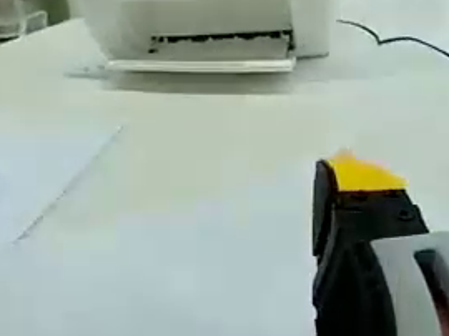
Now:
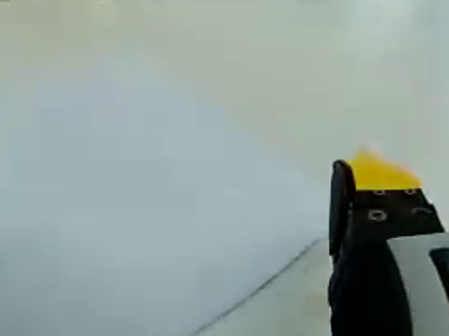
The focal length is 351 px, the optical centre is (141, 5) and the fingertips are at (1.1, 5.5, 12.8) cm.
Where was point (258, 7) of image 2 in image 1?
[421, 87]
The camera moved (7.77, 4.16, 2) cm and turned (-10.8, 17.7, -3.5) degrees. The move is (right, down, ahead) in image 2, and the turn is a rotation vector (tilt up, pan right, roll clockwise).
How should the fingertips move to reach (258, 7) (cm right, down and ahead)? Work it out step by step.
In image 1: (421, 87)
Lens distortion: too large to triangulate
Depth ~ 35.6 cm
Right of the camera ~ 12.4 cm
Down from the camera ~ 0.2 cm
From the fingertips = (right, down, depth) - fingertips = (12.4, 0.2, 35.6) - (1.1, 5.5, 12.8) = (11.3, -5.3, 22.8) cm
Between the fingers? no
